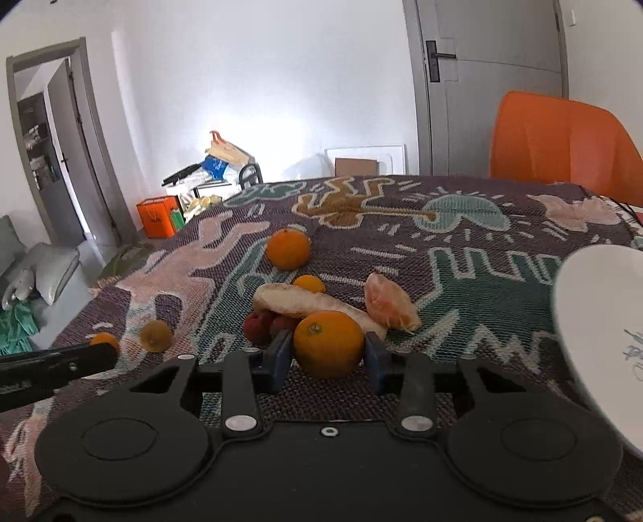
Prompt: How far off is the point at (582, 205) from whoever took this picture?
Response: 30.7 cm

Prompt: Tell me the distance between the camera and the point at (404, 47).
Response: 120.5 cm

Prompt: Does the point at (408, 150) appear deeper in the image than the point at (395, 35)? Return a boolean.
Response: true

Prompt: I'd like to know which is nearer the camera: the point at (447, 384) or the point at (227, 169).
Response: the point at (447, 384)

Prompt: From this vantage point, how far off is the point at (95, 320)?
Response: 25.3 cm

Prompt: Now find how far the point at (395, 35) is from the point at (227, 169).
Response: 123.8 cm

